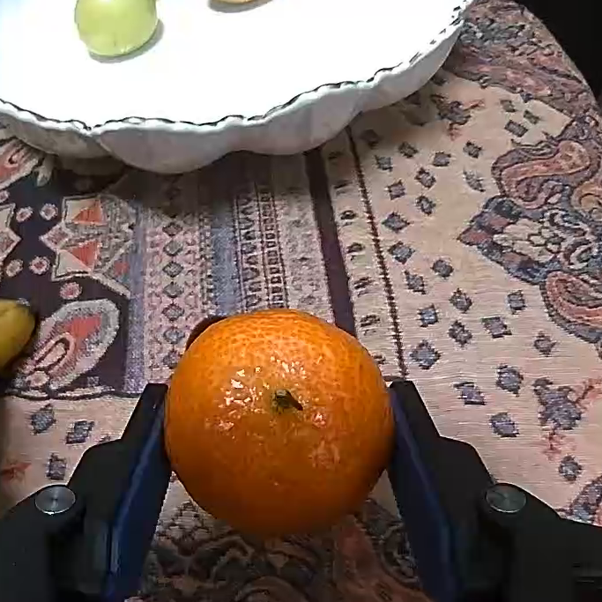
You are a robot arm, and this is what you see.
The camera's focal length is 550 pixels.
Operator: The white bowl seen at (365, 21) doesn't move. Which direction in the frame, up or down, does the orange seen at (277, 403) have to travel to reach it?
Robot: Up.
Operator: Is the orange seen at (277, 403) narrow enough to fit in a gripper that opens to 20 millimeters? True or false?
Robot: False.
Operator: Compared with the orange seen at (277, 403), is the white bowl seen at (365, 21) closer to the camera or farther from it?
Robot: Farther.
